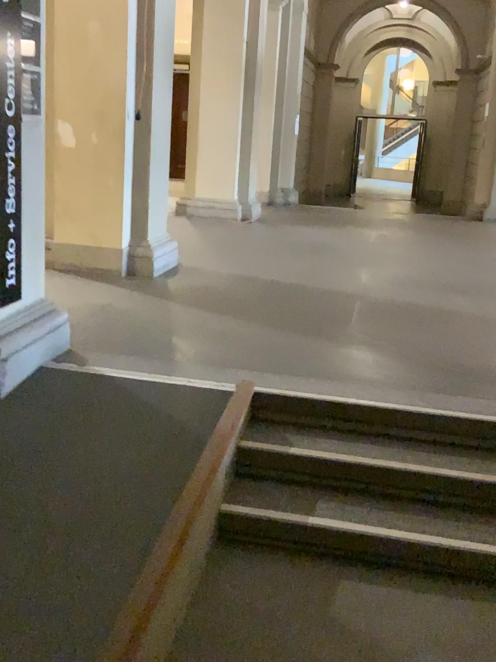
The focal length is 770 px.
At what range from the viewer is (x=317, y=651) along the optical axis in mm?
2459

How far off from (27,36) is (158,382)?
5.43 ft

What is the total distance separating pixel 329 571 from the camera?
9.47ft

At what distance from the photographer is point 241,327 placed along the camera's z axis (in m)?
4.55

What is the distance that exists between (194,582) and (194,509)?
0.86ft

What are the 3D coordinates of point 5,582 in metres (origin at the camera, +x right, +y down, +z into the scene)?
(-0.69, 0.71, 2.21)

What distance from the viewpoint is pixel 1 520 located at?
8.16 ft

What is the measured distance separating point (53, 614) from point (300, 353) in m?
2.31

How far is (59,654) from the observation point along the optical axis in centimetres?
197

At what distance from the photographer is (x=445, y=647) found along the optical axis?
2527mm

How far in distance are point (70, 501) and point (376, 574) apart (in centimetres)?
114

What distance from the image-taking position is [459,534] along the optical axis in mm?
3000

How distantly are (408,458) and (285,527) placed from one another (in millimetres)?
629

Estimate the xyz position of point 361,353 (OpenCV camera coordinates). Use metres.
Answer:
(0.62, 0.12, 4.25)

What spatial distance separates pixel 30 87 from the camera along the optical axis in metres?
3.43

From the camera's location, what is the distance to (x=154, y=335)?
4.31 metres

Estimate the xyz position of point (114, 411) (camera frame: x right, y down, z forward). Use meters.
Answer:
(-0.57, 0.34, 3.29)
